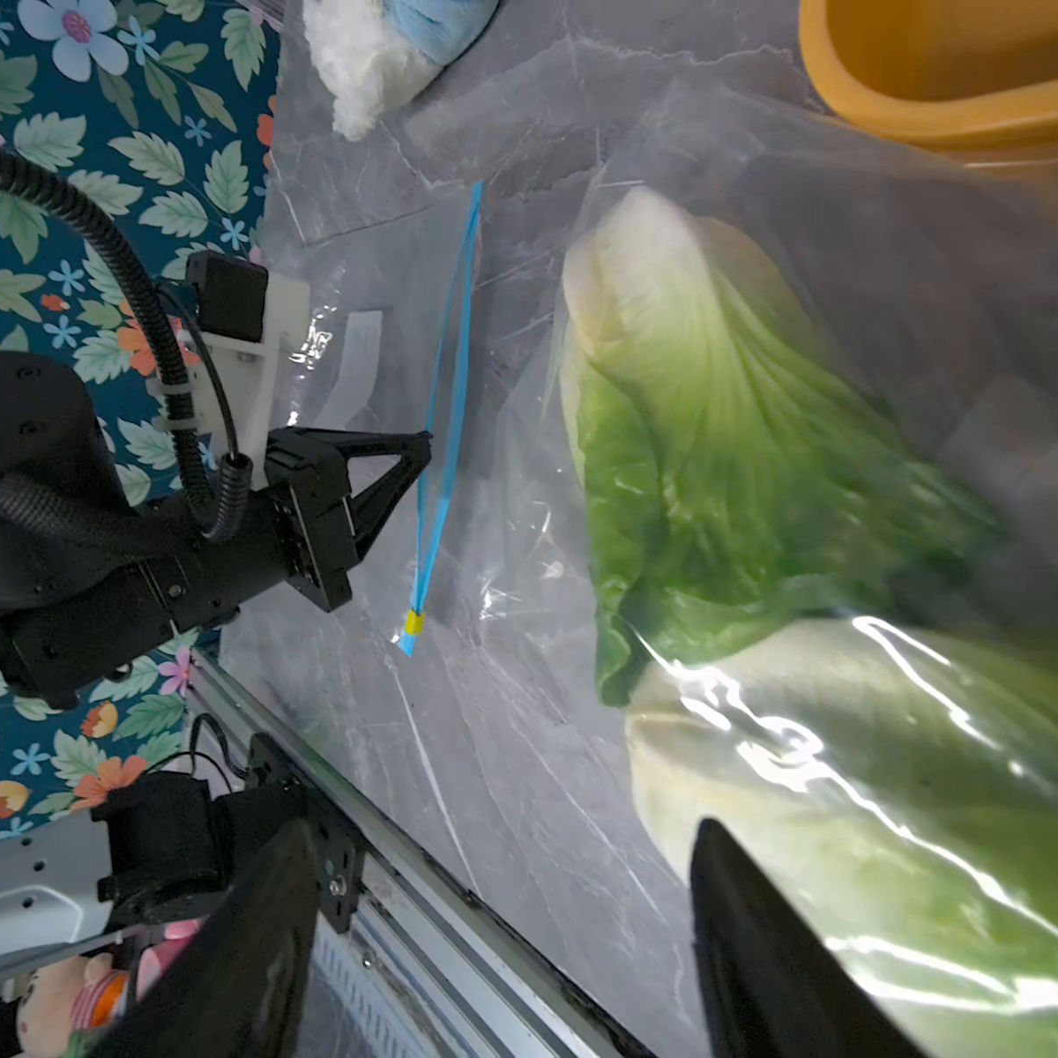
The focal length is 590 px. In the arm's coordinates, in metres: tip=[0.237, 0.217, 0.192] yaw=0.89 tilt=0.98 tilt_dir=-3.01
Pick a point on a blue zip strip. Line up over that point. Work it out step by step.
Blue zip strip: pixel (465, 258)
Spot straight below the gripper: (725, 765)
Offset right in the picture ≈ -0.207 m
Offset up in the picture ≈ 0.254 m
Picture right, in the arm's axes = (cos(yaw), sin(yaw)) = (cos(0.89), sin(0.89)) = (0.629, 0.777)
Picture up, in the arm's axes = (-sin(yaw), cos(yaw)) = (-0.777, 0.629)
Move = offset right · picture right + offset up · picture up = -0.207 · (0.629, 0.777) + 0.254 · (-0.777, 0.629) = (-0.328, -0.001) m
Goal = tip + move = (0.237, 0.217) + (-0.328, -0.001) = (-0.091, 0.216) m
Distance to move = √((-0.328)² + (-0.001)²) = 0.328 m
Already lined up (within 0.02 m)? 0.328 ≥ 0.02, so no
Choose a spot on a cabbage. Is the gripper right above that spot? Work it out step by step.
Cabbage: pixel (765, 501)
Spot straight below the gripper: (725, 765)
Offset right in the picture ≈ 0.013 m
Offset up in the picture ≈ 0.063 m
Picture right, in the arm's axes = (cos(yaw), sin(yaw)) = (cos(0.89), sin(0.89)) = (0.629, 0.777)
Picture up, in the arm's axes = (-sin(yaw), cos(yaw)) = (-0.777, 0.629)
Move = offset right · picture right + offset up · picture up = 0.013 · (0.629, 0.777) + 0.063 · (-0.777, 0.629) = (-0.041, 0.050) m
Goal = tip + move = (0.237, 0.217) + (-0.041, 0.050) = (0.196, 0.267) m
Distance to move = √((-0.041)² + 0.050²) = 0.065 m
Lined up (within 0.02 m)? 0.065 ≥ 0.02, so no
